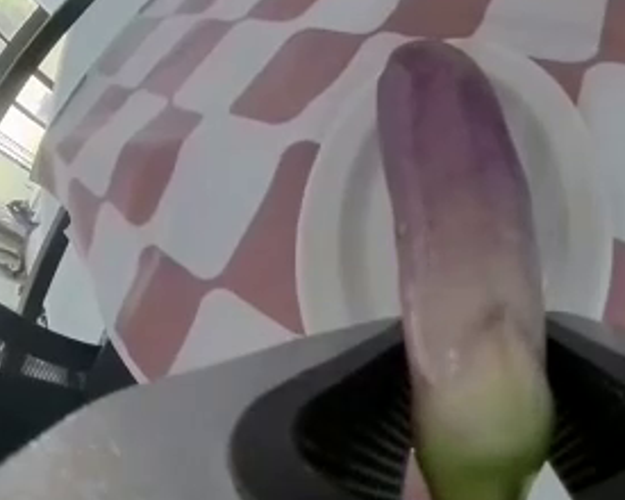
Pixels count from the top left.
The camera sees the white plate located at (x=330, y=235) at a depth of 160 mm.
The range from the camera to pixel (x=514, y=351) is 66 mm.
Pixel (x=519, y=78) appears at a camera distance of 127 mm.
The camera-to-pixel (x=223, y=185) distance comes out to 210 mm.
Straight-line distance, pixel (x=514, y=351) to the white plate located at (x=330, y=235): 104 mm.
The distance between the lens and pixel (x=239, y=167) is 208 mm.
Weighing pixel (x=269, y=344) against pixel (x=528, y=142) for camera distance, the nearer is pixel (x=528, y=142).
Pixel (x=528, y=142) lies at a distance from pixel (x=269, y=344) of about 148 mm.
